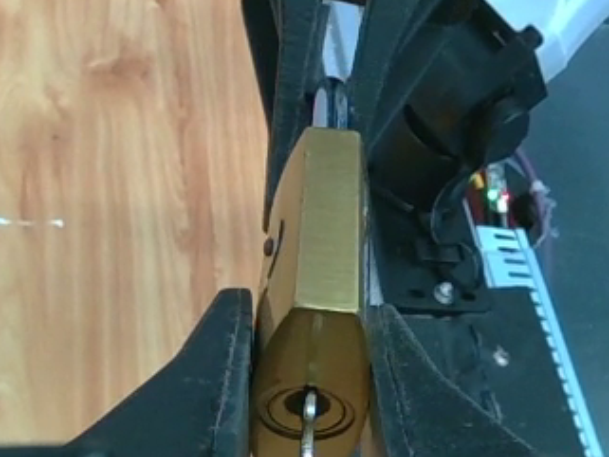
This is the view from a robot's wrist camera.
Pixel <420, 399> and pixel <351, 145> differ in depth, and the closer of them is pixel <420, 399>.
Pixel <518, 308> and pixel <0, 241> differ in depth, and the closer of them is pixel <0, 241>.
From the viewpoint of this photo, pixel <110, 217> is 477 mm away.
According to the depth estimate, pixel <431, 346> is 485 mm from the camera.
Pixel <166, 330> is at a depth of 442 mm.
